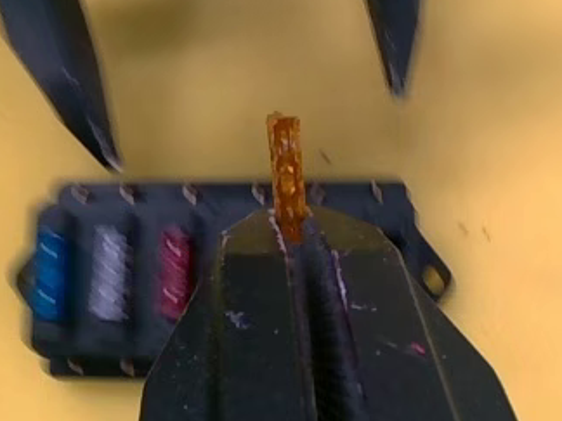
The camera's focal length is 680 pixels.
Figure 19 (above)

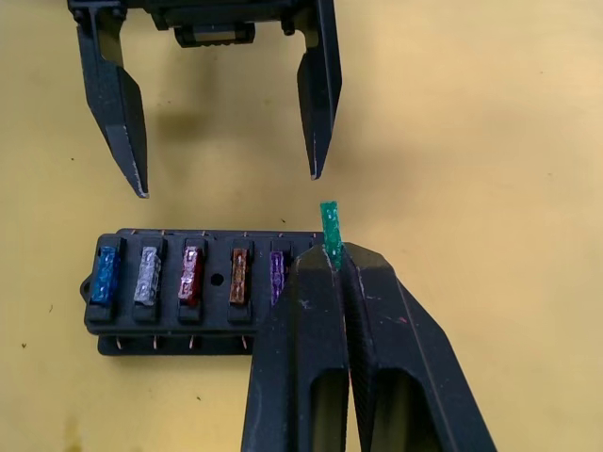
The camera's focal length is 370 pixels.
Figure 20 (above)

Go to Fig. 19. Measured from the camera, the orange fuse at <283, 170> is 96mm away.
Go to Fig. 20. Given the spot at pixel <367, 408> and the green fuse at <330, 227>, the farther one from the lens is the green fuse at <330, 227>.
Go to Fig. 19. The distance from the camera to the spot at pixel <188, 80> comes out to 190mm.
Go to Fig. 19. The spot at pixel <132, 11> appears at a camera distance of 191mm.
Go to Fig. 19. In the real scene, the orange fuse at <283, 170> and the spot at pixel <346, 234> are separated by 17mm, point to point.
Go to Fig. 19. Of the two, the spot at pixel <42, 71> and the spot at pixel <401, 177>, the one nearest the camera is the spot at pixel <42, 71>.
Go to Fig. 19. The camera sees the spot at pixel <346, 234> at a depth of 84mm.
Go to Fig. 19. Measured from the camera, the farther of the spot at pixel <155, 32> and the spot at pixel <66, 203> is the spot at pixel <155, 32>.
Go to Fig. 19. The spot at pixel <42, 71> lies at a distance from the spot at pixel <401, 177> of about 96mm.
